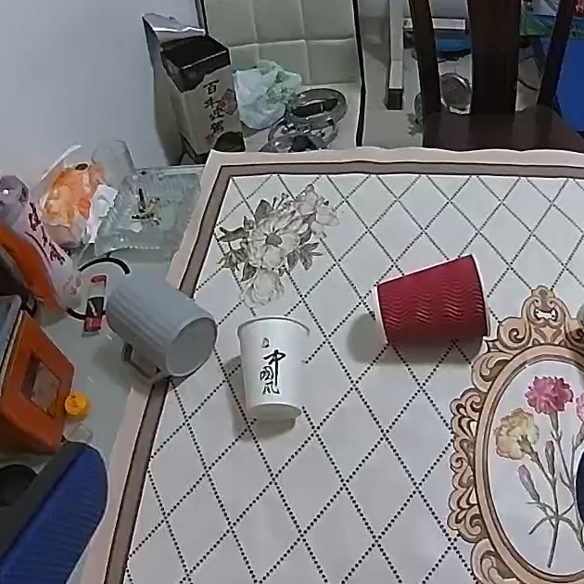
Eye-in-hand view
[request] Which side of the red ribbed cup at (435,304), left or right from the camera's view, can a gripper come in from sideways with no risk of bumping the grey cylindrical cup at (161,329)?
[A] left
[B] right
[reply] B
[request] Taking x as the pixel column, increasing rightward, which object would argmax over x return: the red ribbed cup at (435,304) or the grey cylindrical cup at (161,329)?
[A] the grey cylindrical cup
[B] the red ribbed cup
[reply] B
